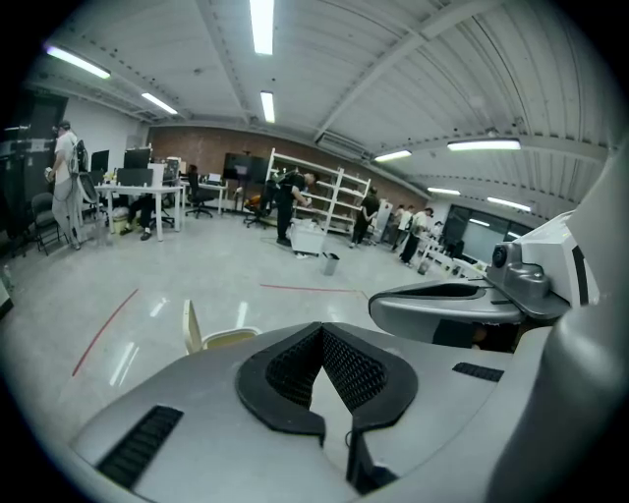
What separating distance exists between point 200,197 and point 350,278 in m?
3.586

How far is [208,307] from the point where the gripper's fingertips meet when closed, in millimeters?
1284

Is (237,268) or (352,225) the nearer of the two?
(237,268)

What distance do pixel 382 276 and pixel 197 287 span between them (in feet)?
8.449

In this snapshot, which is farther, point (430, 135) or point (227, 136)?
point (227, 136)

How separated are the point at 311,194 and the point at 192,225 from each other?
122.61 inches

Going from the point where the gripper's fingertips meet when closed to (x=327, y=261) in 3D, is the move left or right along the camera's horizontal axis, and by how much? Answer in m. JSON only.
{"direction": "right", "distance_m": 0.128}

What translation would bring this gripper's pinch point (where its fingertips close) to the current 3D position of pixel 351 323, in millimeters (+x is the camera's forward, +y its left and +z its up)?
(1121, -295, -599)

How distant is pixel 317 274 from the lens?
1958 mm

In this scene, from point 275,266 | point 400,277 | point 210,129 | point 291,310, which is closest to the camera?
point 291,310

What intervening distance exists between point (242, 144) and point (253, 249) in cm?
366.8

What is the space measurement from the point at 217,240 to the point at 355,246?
3.156 meters

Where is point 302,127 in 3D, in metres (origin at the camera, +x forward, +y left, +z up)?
(3.377, 0.413, 3.393)

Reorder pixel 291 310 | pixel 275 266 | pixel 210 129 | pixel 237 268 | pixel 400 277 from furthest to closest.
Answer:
pixel 210 129 > pixel 400 277 > pixel 275 266 > pixel 237 268 > pixel 291 310

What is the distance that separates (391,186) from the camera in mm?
5115

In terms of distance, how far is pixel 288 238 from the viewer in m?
3.029

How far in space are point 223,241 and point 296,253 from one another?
1203 millimetres

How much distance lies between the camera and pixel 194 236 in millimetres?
2004

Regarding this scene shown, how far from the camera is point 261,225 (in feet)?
11.584

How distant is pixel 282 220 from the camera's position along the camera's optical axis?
250.7 centimetres

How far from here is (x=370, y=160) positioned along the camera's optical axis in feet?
13.632

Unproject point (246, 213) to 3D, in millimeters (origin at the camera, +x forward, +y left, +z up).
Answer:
(4194, 2157, 1128)

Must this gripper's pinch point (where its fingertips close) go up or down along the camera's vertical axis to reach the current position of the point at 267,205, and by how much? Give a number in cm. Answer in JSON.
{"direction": "up", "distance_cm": 107.9}

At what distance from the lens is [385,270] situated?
2.731 metres

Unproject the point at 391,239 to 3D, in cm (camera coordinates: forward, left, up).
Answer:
(510.1, -271.7, 42.2)

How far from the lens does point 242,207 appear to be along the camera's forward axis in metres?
4.100

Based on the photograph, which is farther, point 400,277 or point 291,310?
point 400,277
